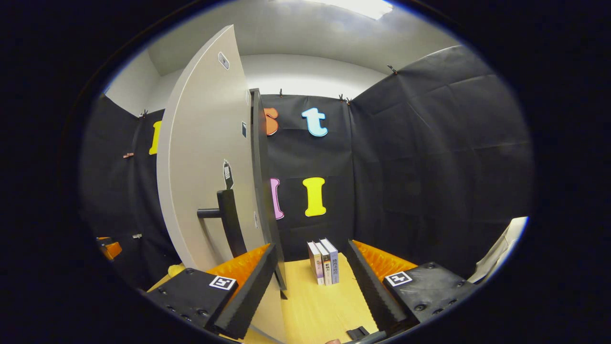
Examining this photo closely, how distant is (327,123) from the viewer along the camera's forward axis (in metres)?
1.062

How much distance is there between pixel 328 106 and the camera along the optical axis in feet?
3.550

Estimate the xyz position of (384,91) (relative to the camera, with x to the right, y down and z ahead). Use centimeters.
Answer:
(47.9, -58.1, 72.3)

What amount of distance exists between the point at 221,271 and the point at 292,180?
90.9 cm

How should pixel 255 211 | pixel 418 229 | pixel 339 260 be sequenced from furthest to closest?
pixel 339 260
pixel 418 229
pixel 255 211

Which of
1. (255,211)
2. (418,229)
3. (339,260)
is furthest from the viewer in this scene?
(339,260)

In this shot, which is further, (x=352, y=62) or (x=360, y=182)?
(x=352, y=62)

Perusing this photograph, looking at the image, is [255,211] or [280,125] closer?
[255,211]

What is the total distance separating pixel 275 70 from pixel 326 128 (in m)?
0.825

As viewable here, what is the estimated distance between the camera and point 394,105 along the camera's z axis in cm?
68.3

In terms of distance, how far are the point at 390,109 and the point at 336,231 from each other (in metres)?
0.994

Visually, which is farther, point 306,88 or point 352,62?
point 352,62

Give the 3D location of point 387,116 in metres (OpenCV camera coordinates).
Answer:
(0.475, -0.388, 0.747)

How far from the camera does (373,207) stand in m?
0.902

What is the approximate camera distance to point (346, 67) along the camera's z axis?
1304 mm

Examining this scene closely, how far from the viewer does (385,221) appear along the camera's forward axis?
0.802 m

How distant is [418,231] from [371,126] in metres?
0.759

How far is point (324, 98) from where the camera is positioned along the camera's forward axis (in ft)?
3.565

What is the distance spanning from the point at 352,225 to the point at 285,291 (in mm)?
741

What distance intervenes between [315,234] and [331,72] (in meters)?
1.676

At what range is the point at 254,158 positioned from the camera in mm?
398

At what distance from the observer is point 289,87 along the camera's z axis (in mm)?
1070

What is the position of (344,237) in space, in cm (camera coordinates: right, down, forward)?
(28.8, 52.9, 105.5)
